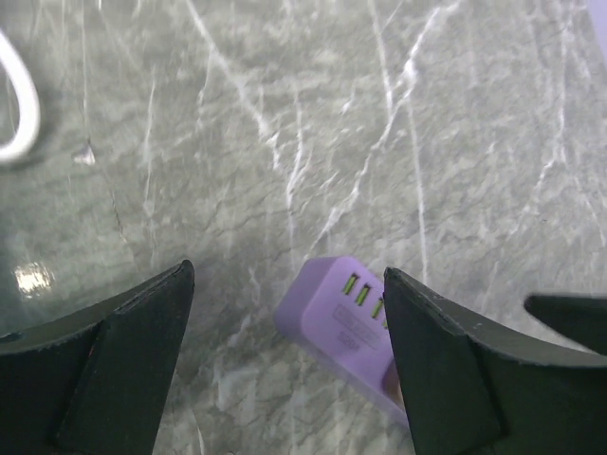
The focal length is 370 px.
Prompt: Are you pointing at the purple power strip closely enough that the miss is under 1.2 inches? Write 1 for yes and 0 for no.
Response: 0

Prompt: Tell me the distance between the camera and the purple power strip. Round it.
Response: 7 inches

